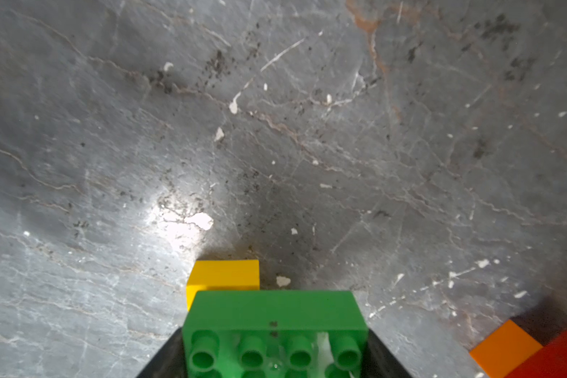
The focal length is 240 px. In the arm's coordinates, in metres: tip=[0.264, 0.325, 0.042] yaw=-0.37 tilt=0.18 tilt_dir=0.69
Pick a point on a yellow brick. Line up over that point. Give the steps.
Yellow brick: pixel (224, 274)
Spot straight below the gripper: (279, 339)
Gap right in the image ≈ -0.024 m
Gap up in the image ≈ 0.011 m
Image right, in the arm's axes = (cos(yaw), sin(yaw)) = (cos(-0.37), sin(-0.37)) = (0.932, -0.362)
Image up, in the arm's axes = (-sin(yaw), cos(yaw)) = (0.362, 0.932)
Move = gap right × image right + gap up × image up = -0.024 × (0.932, -0.362) + 0.011 × (0.362, 0.932) = (-0.018, 0.019) m
New position = tip + move = (0.264, 0.325) + (-0.018, 0.019) = (0.246, 0.344) m
Length of the move = √((-0.018)² + 0.019²) = 0.026 m
Lined up before the move (within 0.02 m)? 0.026 ≥ 0.02, so no
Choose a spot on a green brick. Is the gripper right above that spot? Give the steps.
Green brick: pixel (273, 313)
Spot straight below the gripper: (279, 339)
Gap right in the image ≈ -0.001 m
Gap up in the image ≈ 0.009 m
Image right, in the arm's axes = (cos(yaw), sin(yaw)) = (cos(-0.37), sin(-0.37)) = (0.932, -0.362)
Image up, in the arm's axes = (-sin(yaw), cos(yaw)) = (0.362, 0.932)
Move = gap right × image right + gap up × image up = -0.001 × (0.932, -0.362) + 0.009 × (0.362, 0.932) = (0.002, 0.009) m
New position = tip + move = (0.264, 0.325) + (0.002, 0.009) = (0.266, 0.334) m
Length of the move = √(0.002² + 0.009²) = 0.009 m
Lined up (within 0.02 m)? 0.009 < 0.02, so yes
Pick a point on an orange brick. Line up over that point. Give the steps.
Orange brick: pixel (504, 349)
Spot straight below the gripper: (279, 339)
Gap right in the image ≈ 0.139 m
Gap up in the image ≈ -0.045 m
Image right, in the arm's axes = (cos(yaw), sin(yaw)) = (cos(-0.37), sin(-0.37)) = (0.932, -0.362)
Image up, in the arm's axes = (-sin(yaw), cos(yaw)) = (0.362, 0.932)
Move = gap right × image right + gap up × image up = 0.139 × (0.932, -0.362) + (-0.045) × (0.362, 0.932) = (0.113, -0.092) m
New position = tip + move = (0.264, 0.325) + (0.113, -0.092) = (0.377, 0.233) m
Length of the move = √(0.113² + (-0.092)²) = 0.146 m
Lined up before the move (within 0.02 m)? 0.146 ≥ 0.02, so no
